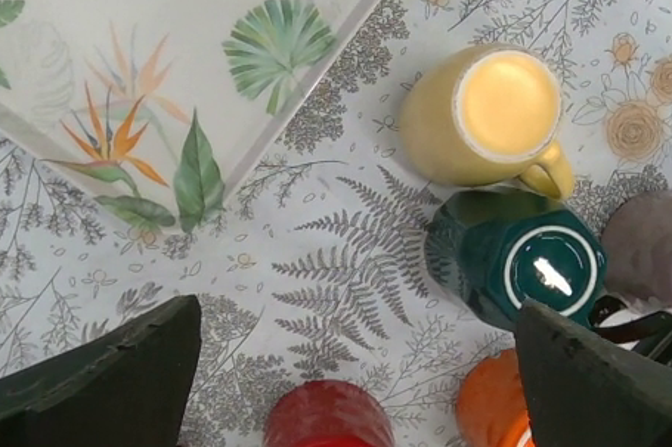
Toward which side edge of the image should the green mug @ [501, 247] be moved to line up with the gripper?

left

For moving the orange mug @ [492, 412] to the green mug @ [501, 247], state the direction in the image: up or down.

up

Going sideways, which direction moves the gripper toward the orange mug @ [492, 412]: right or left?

right

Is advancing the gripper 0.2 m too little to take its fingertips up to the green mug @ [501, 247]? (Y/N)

N

